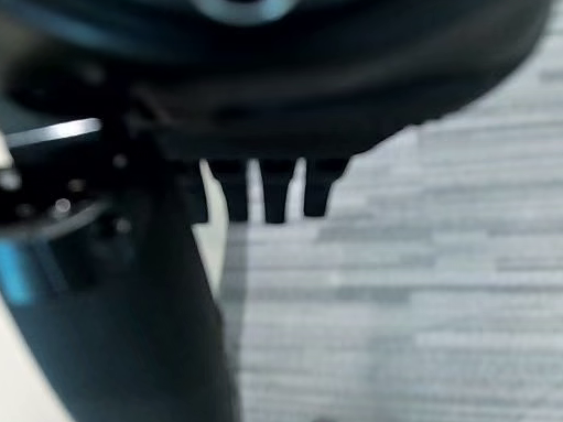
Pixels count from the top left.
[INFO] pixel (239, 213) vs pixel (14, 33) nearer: pixel (14, 33)
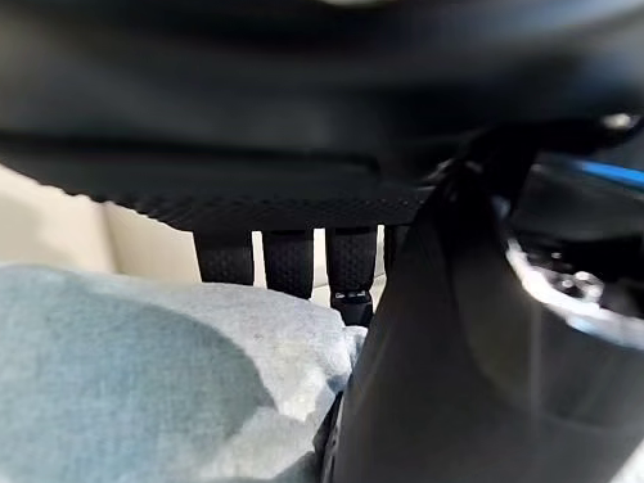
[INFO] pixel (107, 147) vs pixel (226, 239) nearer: pixel (107, 147)
